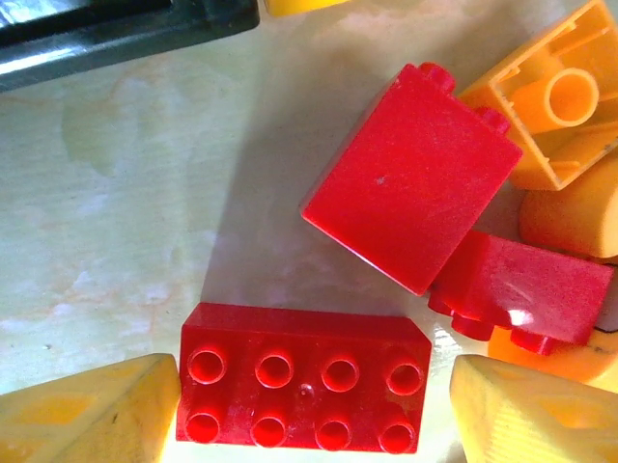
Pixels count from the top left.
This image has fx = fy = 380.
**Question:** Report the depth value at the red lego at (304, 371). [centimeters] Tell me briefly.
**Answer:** The red lego at (304, 371) sits 9.4 centimeters from the camera.

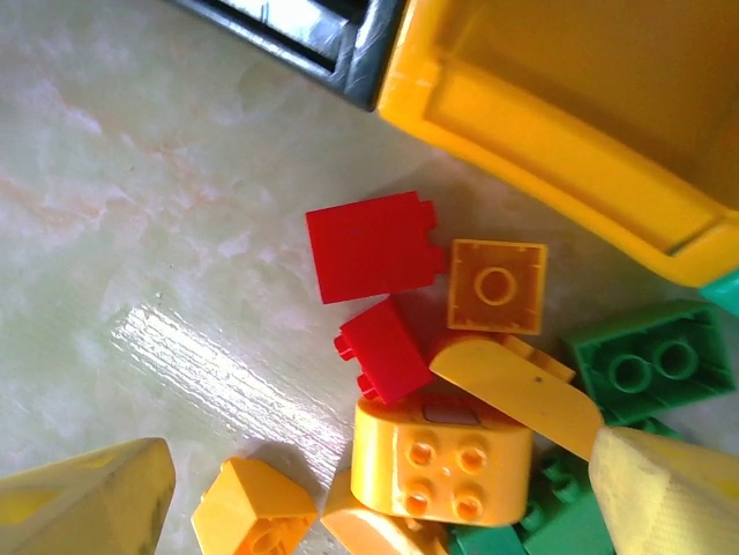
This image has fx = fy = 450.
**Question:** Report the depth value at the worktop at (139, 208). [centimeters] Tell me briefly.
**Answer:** The worktop at (139, 208) sits 18.8 centimeters from the camera.

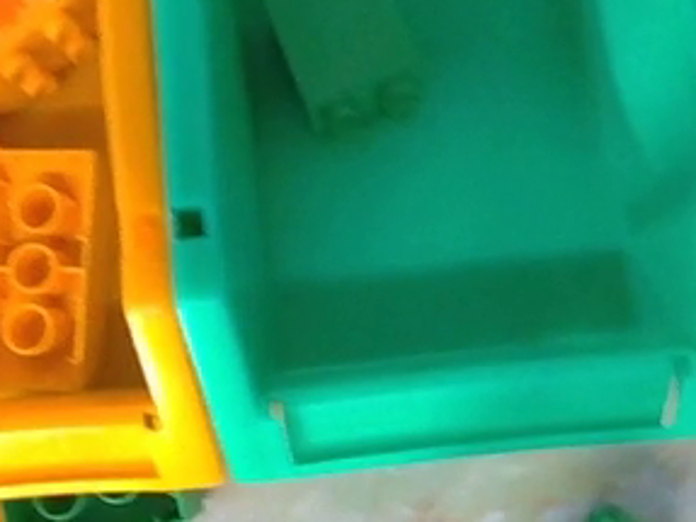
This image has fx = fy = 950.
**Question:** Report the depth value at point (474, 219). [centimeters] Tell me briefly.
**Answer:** Point (474, 219) sits 26.7 centimeters from the camera.

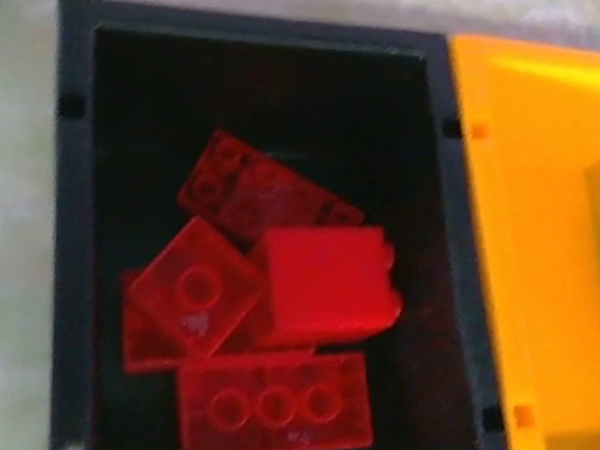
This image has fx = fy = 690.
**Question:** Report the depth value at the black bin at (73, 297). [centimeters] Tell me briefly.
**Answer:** The black bin at (73, 297) sits 16.9 centimeters from the camera.

